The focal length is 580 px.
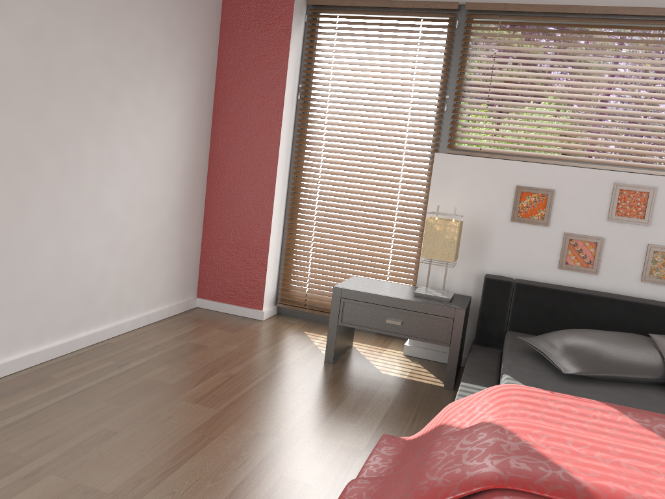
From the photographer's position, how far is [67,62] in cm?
256

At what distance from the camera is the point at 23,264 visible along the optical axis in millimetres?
2498

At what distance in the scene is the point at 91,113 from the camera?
275 cm

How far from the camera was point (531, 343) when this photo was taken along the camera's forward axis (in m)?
2.61

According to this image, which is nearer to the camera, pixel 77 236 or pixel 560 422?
pixel 560 422

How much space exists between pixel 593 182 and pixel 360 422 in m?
1.78

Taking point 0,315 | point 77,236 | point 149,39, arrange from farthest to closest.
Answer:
point 149,39
point 77,236
point 0,315

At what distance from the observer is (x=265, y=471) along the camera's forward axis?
1960 millimetres

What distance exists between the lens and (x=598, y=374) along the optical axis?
7.62 ft

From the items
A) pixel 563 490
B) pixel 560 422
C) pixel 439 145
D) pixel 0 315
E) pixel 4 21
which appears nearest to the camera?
pixel 563 490

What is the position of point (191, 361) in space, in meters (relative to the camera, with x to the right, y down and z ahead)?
(-0.71, 0.57, 2.91)

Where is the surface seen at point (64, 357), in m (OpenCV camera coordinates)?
(-1.29, 0.52, 2.77)

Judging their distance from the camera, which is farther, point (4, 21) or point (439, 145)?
point (439, 145)

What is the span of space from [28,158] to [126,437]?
1247 millimetres

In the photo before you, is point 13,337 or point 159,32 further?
point 159,32

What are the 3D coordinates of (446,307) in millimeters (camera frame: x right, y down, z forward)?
(575, 293, 2904)

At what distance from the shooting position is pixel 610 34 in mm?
3198

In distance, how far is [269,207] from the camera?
374 cm

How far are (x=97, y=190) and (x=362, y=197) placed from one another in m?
1.61

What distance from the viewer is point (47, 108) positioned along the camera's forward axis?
250cm

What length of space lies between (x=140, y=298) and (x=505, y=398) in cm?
220

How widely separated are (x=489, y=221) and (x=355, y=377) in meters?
1.15

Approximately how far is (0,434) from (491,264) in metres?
2.46
